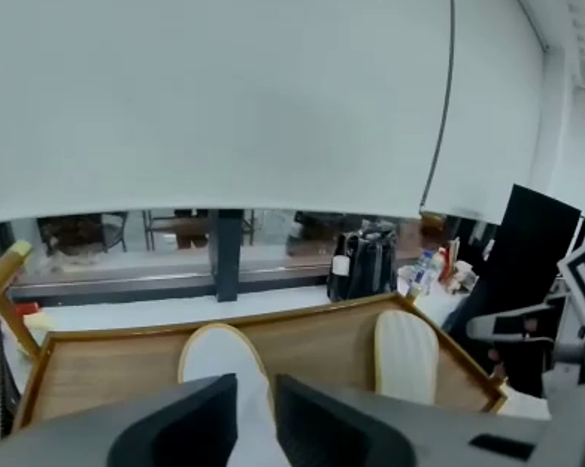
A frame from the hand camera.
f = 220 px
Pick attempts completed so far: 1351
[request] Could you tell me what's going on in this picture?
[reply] A robot gripper hovers over a wooden tray holding two flat, pale, rounded pieces that look like slippers or insoles, in front of a window with white blinds partly lowered and a dark backpack on the ledge.
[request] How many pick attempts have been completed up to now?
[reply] So far, 1351 pick attempts have been completed.
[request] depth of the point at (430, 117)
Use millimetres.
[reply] 842
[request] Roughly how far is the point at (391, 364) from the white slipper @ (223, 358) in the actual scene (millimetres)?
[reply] 242
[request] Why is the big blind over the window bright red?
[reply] The blind over the window is actually white, not red.
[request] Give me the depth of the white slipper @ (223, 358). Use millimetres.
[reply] 251
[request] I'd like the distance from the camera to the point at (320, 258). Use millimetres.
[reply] 1174
